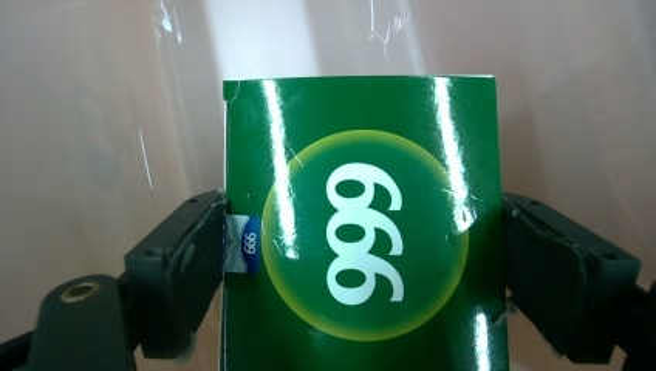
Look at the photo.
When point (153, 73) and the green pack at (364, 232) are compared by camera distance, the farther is point (153, 73).
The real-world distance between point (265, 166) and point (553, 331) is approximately 77 millimeters.
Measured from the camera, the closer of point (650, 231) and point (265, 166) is point (265, 166).
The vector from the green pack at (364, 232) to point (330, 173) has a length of 18 millimeters.
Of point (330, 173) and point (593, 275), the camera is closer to point (593, 275).
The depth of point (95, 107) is 189 millimeters.
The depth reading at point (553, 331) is 70 millimeters.
